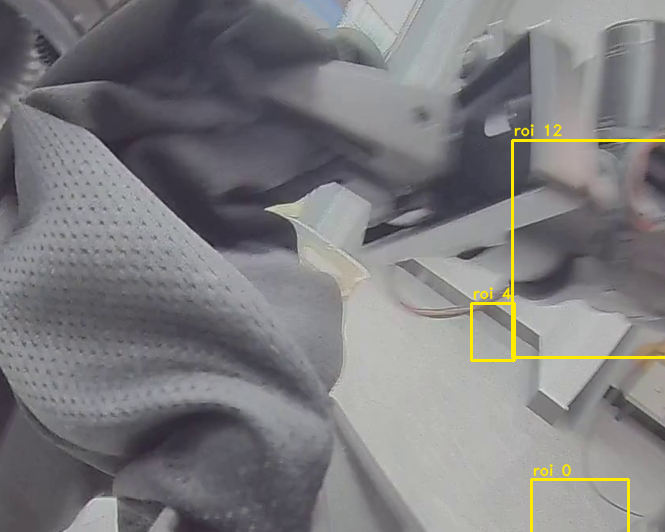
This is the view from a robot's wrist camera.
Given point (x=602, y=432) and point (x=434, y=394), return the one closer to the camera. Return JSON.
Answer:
{"answer": "point (x=434, y=394)"}
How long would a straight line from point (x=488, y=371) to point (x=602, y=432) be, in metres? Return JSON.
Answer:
{"answer_m": 0.76}
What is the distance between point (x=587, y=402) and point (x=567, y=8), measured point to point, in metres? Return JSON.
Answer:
{"answer_m": 2.05}
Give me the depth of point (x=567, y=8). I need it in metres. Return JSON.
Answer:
{"answer_m": 1.95}
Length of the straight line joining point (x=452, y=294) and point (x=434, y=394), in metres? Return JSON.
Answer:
{"answer_m": 0.95}
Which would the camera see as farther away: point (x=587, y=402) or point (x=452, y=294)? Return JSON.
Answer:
{"answer": "point (x=452, y=294)"}
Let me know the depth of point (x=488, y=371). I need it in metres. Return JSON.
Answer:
{"answer_m": 1.83}
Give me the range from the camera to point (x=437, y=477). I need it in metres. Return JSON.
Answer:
{"answer_m": 1.02}
